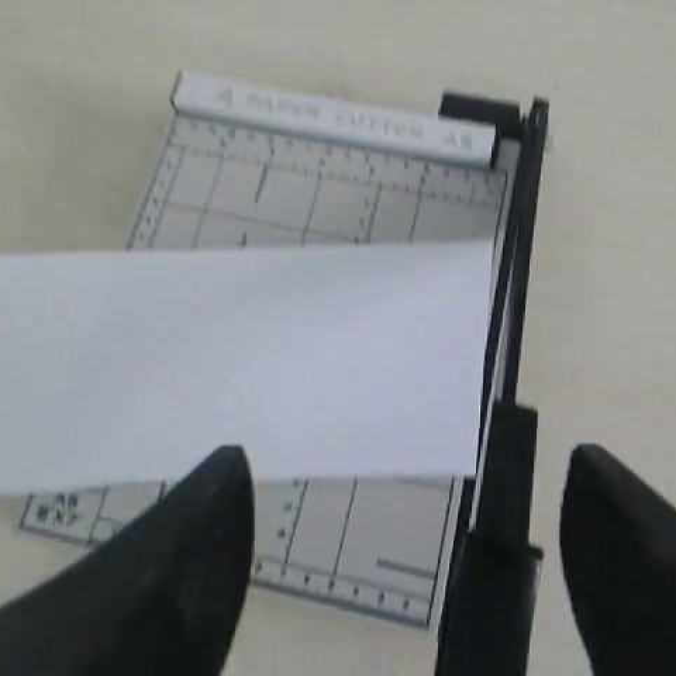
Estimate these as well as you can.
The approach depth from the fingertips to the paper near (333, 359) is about 178 mm.
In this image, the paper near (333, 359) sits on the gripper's left.
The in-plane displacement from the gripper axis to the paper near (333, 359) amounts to 33 mm left and 56 mm down.
